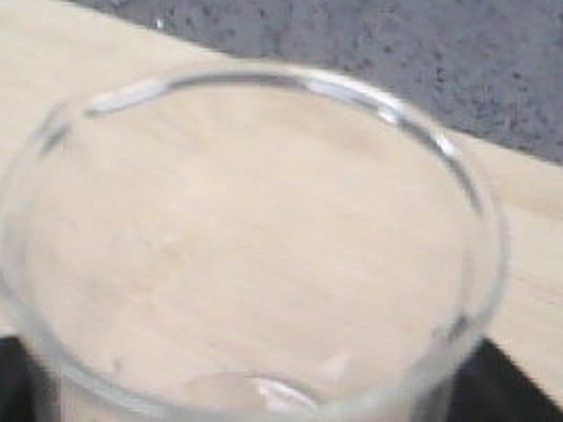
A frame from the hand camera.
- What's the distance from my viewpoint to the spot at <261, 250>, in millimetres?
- Somewhere near 129 millimetres.
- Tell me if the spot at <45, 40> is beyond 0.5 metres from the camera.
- no
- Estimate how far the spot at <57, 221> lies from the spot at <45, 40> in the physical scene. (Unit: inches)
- About 5.7 inches apart.
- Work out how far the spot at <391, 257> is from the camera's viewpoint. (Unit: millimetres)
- Close to 123 millimetres.
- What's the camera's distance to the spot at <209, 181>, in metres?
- 0.122 metres from the camera.
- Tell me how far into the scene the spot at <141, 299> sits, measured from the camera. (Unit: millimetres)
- Estimated at 130 millimetres.
